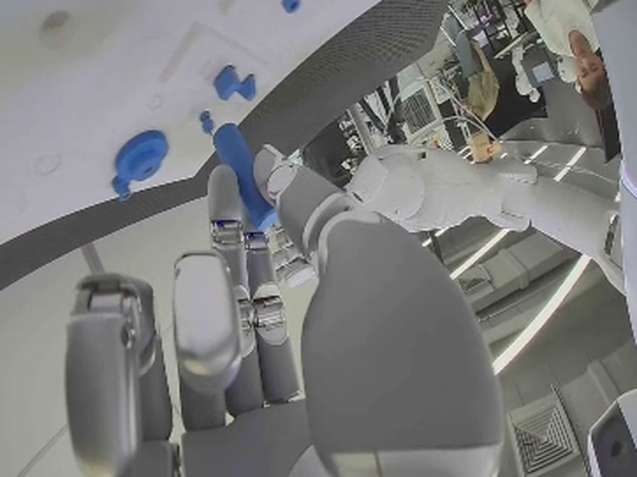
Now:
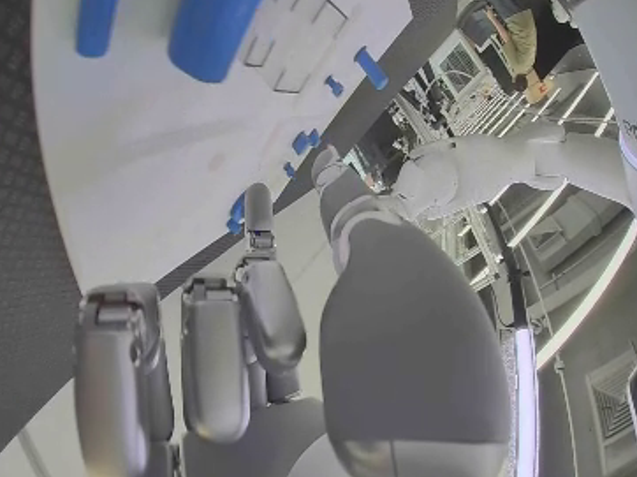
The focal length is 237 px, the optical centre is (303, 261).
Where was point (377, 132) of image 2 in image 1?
[326, 143]
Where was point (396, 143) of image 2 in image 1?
[345, 163]
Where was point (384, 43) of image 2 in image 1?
out of view
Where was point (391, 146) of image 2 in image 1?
[340, 166]
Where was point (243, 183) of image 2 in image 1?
[134, 118]
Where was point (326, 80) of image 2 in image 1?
out of view
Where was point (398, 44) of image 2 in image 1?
[376, 17]
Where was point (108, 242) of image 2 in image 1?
out of view
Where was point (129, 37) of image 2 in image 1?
out of view
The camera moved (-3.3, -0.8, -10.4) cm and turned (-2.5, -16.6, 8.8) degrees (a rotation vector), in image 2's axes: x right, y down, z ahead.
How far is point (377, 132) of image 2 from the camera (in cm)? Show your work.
In image 1: (326, 143)
Lens distortion: too large to triangulate
Estimated depth ≈ 163.3 cm
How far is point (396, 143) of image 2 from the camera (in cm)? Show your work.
In image 1: (345, 163)
Lens distortion: too large to triangulate
Estimated depth ≈ 159.1 cm
